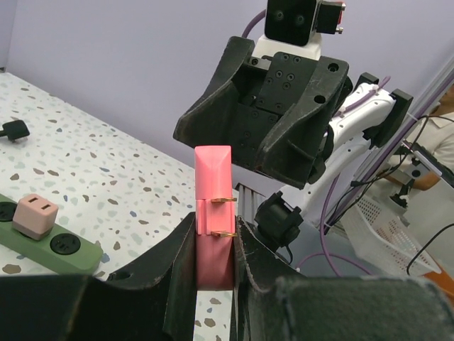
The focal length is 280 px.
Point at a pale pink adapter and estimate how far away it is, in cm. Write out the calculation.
Position in the image: (35, 217)
Edge pixels: (25, 234), (43, 198)
Apparent size = √((43 − 25)² + (234 − 198)²) = 40 px
Actual size ≈ 5.0 cm
Depth = focal length × actual size / apparent size = 280 × 5.0 / 40 = 35.0 cm
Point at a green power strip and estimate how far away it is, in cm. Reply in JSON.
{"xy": [64, 245], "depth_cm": 36.6}
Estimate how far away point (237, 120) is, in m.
0.229
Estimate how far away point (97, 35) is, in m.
0.708
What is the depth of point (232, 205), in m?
0.117
